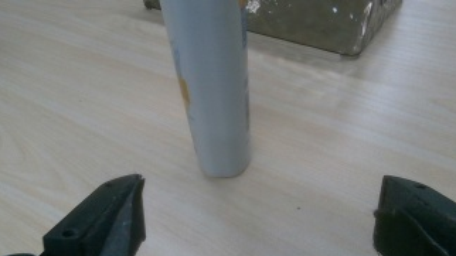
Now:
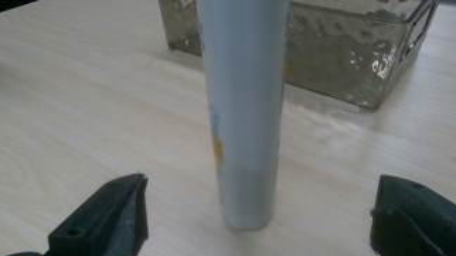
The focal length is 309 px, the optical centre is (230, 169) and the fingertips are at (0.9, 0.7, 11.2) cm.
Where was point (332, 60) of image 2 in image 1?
[310, 8]
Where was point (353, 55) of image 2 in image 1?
[331, 3]
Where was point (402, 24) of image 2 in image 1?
out of view
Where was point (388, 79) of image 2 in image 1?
[368, 24]
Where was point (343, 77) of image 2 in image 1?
[323, 25]
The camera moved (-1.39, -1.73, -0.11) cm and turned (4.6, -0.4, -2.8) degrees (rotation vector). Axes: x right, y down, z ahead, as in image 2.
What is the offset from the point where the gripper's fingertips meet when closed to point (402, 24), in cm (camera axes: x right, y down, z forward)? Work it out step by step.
Same point in image 1: out of view, so can't triangulate
Depth by eye ≈ 21.3 cm
Right of the camera ≈ 12.0 cm
Down from the camera ≈ -10.1 cm
From the fingertips = (right, down, depth) - fingertips = (12.0, -10.1, 21.3) - (0.9, 0.7, 11.2) = (11.1, -10.8, 10.1) cm
Is that point where the fingertips would close? no
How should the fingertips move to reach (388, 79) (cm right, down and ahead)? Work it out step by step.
Same point in image 1: (368, 24)
Lens distortion: small, but the shift is too small to rely on once the turn is undone
Depth by eye ≈ 24.9 cm
Right of the camera ≈ 12.9 cm
Down from the camera ≈ -7.3 cm
From the fingertips = (right, down, depth) - fingertips = (12.9, -7.3, 24.9) - (0.9, 0.7, 11.2) = (12.0, -8.0, 13.7) cm
Is that point where the fingertips would close? no
